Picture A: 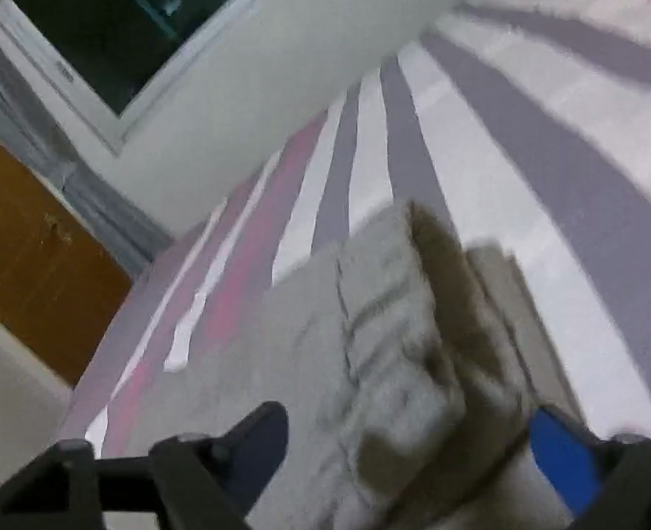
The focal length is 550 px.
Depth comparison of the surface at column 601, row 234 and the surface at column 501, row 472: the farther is the surface at column 601, row 234.
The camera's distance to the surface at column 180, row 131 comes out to 2006 mm.
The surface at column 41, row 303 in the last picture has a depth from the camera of 2255 mm.
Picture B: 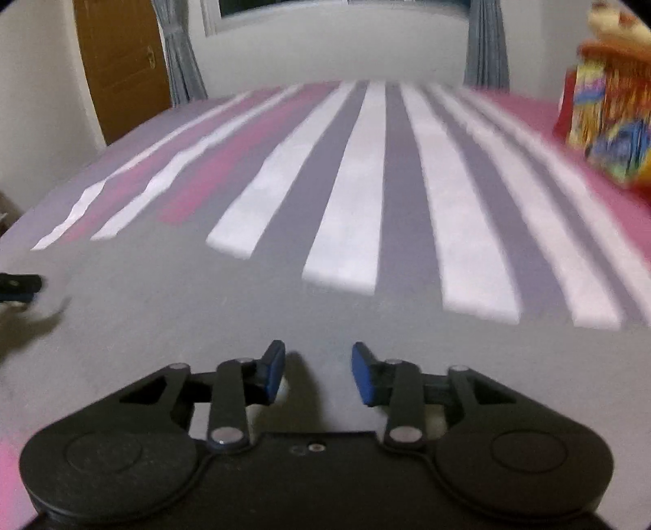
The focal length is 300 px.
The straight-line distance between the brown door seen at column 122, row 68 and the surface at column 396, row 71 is 1867 mm.
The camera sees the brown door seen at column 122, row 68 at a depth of 1334 mm.
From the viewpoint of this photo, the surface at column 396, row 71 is 1400 mm away.
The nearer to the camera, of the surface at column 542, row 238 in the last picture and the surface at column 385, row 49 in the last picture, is the surface at column 542, row 238 in the last picture.
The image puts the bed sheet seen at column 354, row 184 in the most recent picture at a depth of 316 mm.
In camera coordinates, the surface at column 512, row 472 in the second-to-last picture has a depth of 176 mm.
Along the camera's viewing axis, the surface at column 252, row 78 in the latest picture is 1491 mm out.
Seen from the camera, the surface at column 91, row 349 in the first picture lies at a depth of 2343 mm.
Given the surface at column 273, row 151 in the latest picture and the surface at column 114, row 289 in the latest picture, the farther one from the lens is the surface at column 273, row 151 in the latest picture.
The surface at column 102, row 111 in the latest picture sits 1540 mm from the camera.
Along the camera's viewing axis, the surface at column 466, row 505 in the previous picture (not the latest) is 181 mm out.
